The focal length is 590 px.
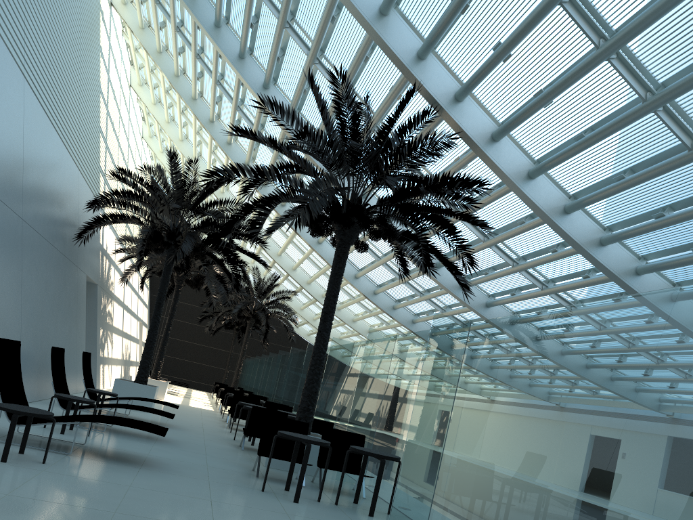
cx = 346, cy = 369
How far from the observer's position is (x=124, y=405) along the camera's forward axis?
32.4 feet

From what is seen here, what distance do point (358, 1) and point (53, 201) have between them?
7.49 m

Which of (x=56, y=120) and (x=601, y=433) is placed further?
(x=56, y=120)

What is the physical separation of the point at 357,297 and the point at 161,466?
19.1 meters

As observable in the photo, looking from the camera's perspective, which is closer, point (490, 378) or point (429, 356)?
point (490, 378)

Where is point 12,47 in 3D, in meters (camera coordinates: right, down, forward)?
(-5.57, -5.38, 9.84)

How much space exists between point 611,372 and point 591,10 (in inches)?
228

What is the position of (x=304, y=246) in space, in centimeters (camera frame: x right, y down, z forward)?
(-181, -527, 2528)

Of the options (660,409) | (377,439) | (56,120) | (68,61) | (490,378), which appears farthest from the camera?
(68,61)

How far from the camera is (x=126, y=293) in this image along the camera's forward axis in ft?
84.7

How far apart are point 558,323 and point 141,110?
1254 inches

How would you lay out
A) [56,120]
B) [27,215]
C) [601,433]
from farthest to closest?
[56,120]
[27,215]
[601,433]

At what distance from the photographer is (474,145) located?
10.6m

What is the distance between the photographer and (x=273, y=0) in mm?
12743

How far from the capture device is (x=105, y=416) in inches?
304

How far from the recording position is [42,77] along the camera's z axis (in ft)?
38.3

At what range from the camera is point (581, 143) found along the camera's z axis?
9.31 meters

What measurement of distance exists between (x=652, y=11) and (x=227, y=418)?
13480 mm

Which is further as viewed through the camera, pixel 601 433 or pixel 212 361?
pixel 212 361

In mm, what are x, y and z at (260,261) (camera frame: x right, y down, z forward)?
(-2302, -2925, 15866)

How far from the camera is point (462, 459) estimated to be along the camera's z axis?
6797mm

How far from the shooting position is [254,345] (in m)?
40.3

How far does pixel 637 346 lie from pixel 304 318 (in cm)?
3044
